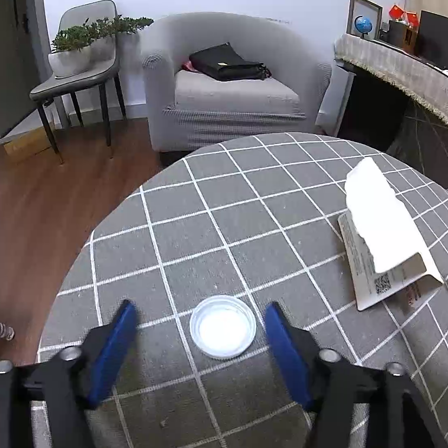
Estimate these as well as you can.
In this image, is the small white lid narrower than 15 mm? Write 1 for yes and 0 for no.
0

